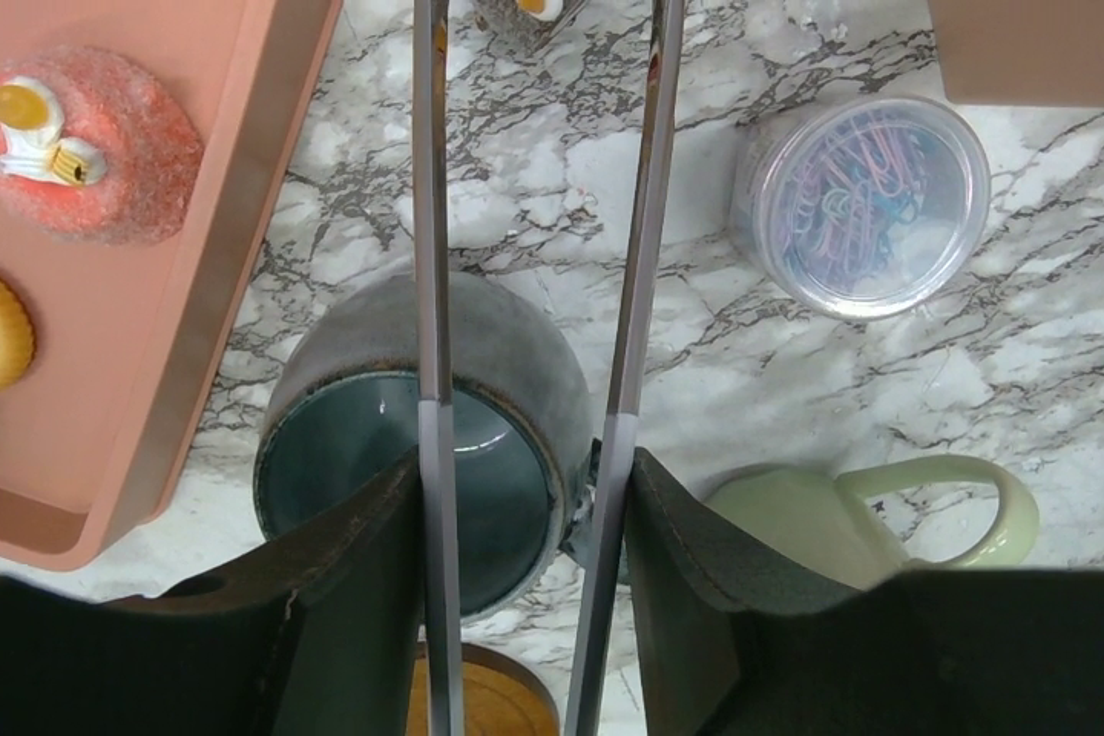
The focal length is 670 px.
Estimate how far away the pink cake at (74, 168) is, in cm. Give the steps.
Actual span ≈ 5.2 cm
Opposite edges: (55, 233), (109, 53)
Span in the image = √((109 − 55)² + (233 − 53)²) = 188 px
Depth = focal length × actual span ÷ span in the image = 670 × 5.2 ÷ 188 = 18.5 cm
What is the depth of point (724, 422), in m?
0.26
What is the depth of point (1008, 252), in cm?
23.1
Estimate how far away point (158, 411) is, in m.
0.22
